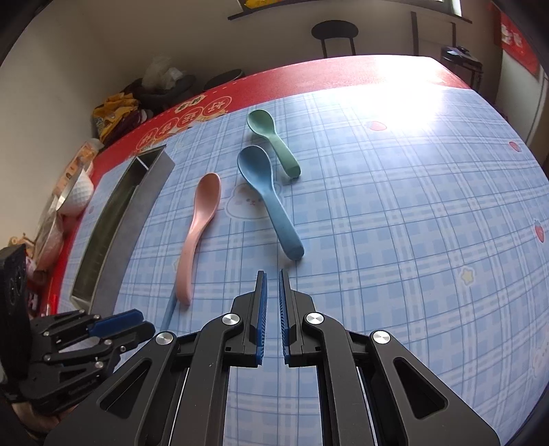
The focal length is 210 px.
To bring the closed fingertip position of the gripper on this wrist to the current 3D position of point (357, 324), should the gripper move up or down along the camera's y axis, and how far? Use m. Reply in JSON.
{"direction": "down", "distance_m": 0.036}

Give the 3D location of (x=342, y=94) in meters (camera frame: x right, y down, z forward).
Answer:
(0.121, -0.223, 0.288)

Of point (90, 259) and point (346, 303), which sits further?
point (90, 259)

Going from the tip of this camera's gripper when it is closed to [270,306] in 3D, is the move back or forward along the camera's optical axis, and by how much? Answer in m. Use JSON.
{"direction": "forward", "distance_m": 0.038}

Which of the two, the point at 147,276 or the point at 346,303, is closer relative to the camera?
the point at 346,303

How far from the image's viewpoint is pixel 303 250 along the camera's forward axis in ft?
0.57

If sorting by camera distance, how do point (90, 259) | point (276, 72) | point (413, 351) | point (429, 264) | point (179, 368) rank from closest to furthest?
point (179, 368)
point (413, 351)
point (429, 264)
point (90, 259)
point (276, 72)

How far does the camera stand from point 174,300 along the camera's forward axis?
19.6cm

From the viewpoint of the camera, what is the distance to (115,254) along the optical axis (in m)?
0.22

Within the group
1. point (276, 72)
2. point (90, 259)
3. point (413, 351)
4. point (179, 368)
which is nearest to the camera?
point (179, 368)

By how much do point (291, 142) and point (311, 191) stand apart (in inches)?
3.54

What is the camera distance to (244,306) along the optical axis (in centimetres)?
8.9

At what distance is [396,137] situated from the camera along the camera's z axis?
0.21 meters

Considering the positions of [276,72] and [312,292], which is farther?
[276,72]

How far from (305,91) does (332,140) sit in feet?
0.53

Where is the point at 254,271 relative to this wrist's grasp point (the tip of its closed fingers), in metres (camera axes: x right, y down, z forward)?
(-0.016, 0.002, 0.058)

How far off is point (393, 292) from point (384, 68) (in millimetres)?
456

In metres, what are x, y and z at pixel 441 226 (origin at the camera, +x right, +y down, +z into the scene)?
(0.157, -0.001, 0.148)

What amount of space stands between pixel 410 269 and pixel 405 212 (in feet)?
0.18

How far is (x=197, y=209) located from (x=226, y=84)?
1.416ft

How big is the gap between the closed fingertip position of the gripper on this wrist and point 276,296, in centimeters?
4.6

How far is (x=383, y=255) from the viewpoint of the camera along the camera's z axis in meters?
0.16

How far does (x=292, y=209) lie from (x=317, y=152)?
0.271 feet

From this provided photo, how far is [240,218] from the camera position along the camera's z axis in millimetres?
222

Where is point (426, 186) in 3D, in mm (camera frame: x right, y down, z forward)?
(159, -43, 171)

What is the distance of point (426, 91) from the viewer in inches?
9.54

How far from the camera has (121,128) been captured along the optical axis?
0.67m
